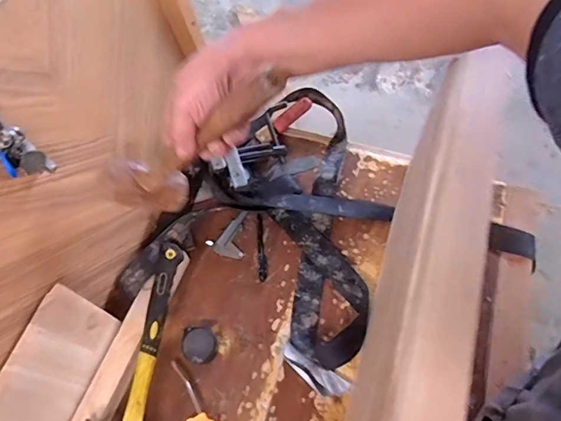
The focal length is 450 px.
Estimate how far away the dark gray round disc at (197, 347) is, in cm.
74.8
